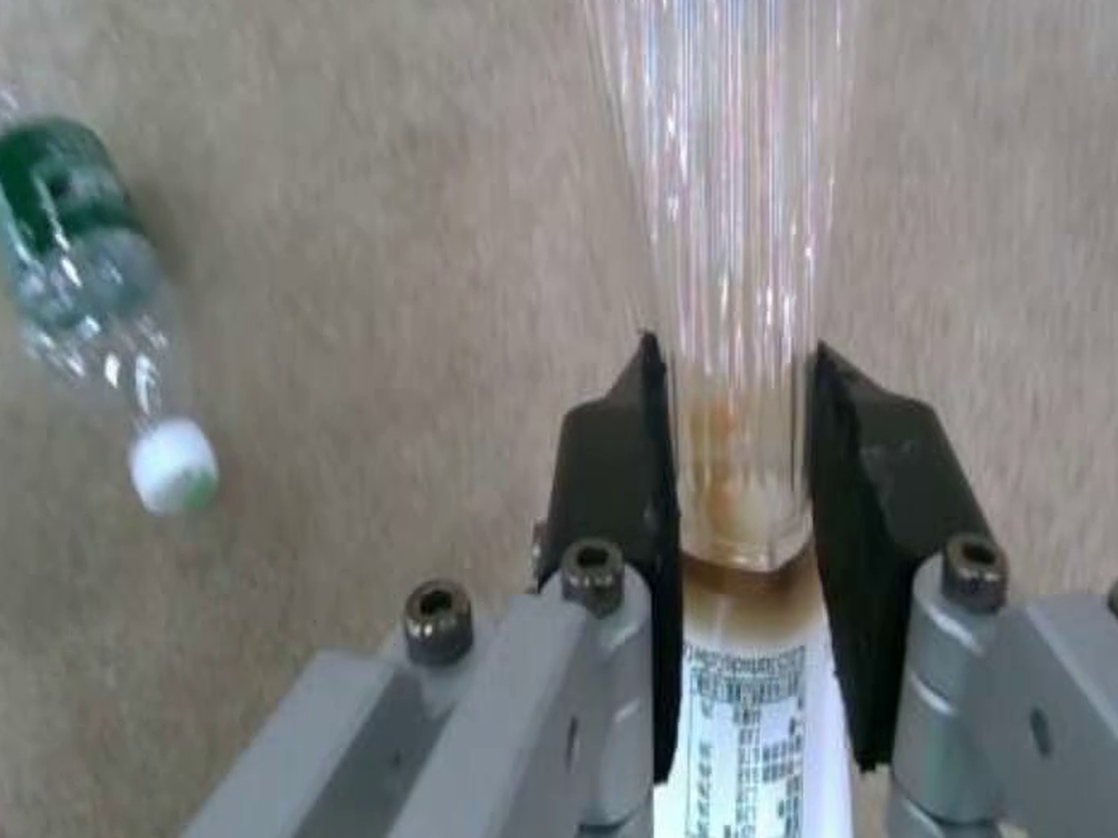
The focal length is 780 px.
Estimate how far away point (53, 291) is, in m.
0.346
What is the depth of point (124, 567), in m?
0.371
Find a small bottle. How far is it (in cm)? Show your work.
Position in the image: (87, 286)
Endpoints: (12, 94), (171, 511)
Span in pixels = √((171 - 12)² + (511 - 94)²) = 446 px
Real span ≈ 22.2 cm
Distance from the camera = focal length × real span / span in pixels = 780 × 22.2 / 446 = 38.8 cm
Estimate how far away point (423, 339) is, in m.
0.372
